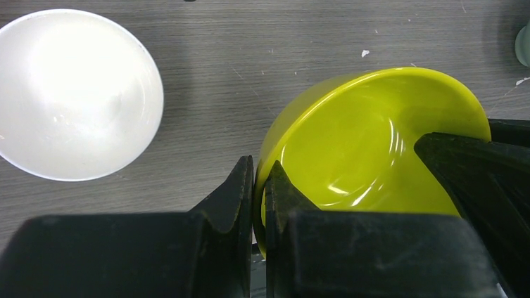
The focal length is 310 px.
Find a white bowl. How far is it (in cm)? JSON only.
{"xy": [66, 86], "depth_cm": 23.7}
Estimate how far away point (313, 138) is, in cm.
16.4
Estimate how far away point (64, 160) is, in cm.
21.3
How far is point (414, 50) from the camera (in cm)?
34.3
